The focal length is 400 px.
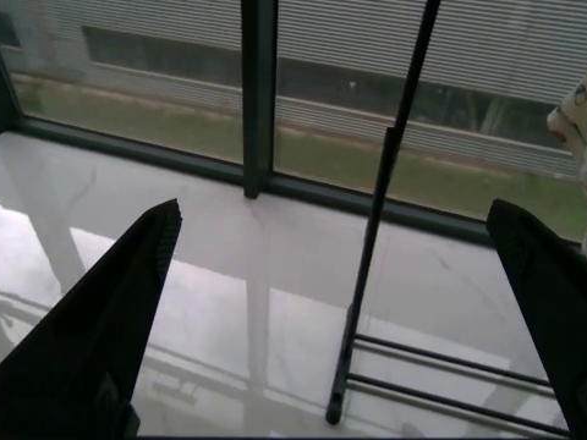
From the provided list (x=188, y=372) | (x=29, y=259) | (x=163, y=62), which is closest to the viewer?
(x=188, y=372)

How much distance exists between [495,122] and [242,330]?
3.947 feet

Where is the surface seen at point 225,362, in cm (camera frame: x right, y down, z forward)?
(-19.4, 40.9, 114.2)

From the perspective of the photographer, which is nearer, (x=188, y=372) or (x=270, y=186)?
(x=188, y=372)

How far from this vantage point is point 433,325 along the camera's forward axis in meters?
1.327

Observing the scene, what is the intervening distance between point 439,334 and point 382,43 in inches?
41.32

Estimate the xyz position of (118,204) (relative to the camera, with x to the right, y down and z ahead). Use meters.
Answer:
(-0.736, -0.063, 1.684)

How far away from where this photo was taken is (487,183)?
1.662 meters

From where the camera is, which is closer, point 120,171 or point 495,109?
point 495,109

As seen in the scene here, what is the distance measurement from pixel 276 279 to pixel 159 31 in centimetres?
115.0

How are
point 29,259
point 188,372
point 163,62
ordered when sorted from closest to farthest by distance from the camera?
1. point 188,372
2. point 29,259
3. point 163,62

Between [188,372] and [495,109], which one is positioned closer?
[188,372]

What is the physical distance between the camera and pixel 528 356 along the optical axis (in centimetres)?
126.1

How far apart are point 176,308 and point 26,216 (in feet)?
2.589

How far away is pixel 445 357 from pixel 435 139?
85.7 centimetres

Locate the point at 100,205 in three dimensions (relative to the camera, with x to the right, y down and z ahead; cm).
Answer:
(-79.9, -5.7, 166.7)

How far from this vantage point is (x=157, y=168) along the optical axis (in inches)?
76.29

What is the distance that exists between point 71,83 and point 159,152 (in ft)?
1.820

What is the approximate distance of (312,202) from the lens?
1.808m

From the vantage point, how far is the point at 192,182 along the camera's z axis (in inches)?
73.07

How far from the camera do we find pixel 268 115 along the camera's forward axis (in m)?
1.658

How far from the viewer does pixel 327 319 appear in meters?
1.303

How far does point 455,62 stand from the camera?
143.0 centimetres
